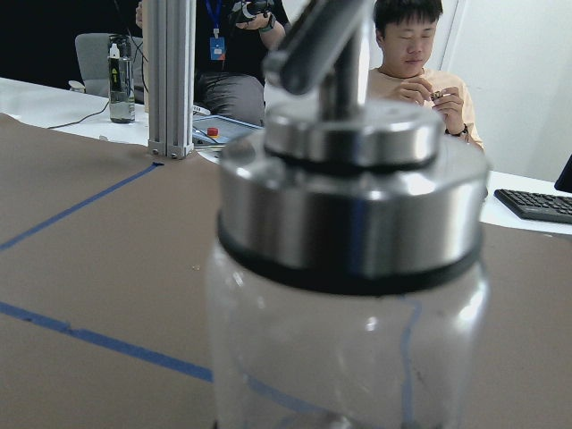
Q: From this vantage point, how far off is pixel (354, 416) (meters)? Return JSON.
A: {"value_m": 0.256}
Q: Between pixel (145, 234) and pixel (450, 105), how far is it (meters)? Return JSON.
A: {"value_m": 1.035}
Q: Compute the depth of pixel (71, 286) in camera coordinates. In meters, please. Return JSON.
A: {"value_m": 0.358}
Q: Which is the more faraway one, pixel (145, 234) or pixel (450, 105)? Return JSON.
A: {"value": "pixel (450, 105)"}
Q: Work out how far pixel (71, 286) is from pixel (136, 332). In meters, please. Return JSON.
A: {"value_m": 0.086}
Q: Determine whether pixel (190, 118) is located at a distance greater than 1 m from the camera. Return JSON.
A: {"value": false}
